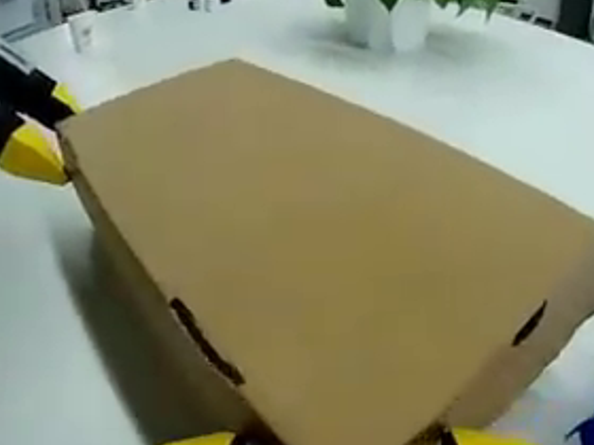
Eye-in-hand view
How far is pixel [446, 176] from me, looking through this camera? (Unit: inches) about 7.3 in
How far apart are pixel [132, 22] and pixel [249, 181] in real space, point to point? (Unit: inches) about 44.4 in
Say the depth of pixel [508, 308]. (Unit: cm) about 12.4 cm
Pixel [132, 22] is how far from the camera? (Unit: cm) about 108.5 cm
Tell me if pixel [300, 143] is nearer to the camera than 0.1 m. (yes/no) no
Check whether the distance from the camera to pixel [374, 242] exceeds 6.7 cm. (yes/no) yes
